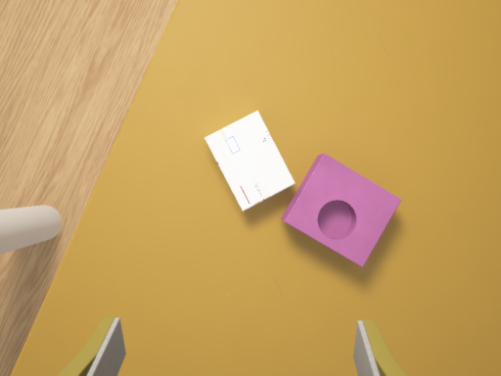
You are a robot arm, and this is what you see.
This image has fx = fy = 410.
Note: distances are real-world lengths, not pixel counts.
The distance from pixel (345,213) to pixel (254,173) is 7.2 cm.
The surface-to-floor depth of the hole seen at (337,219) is 1.1 cm.
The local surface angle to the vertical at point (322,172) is 90 degrees.
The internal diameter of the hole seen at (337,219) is 2.7 cm.
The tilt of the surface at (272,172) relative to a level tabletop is 0 degrees.
